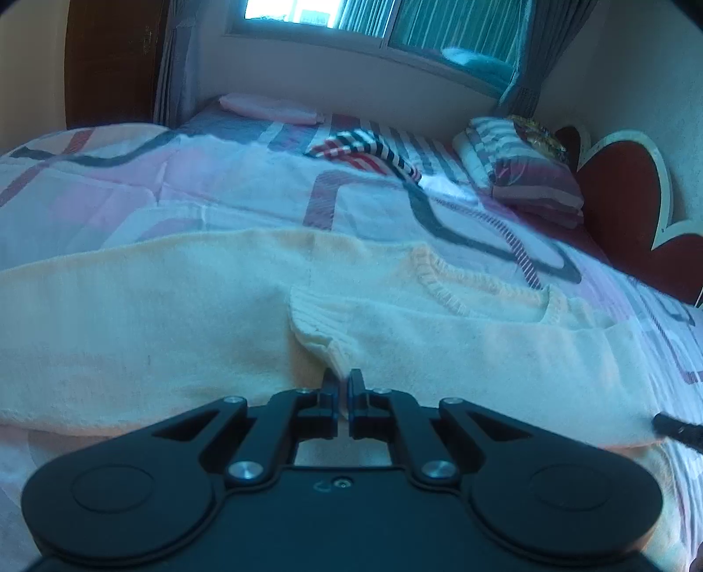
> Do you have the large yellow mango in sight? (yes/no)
no
> How far do you reckon the spot at pixel (453, 207) is from the spot at pixel (524, 103)? Give it in centimetres.
around 169.5 centimetres
> Which object, the spot at pixel (501, 115) or the spot at pixel (486, 548), has more distance to the camera?
the spot at pixel (501, 115)
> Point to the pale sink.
not found
> Locate a cream knitted sweater with one point.
(175, 317)
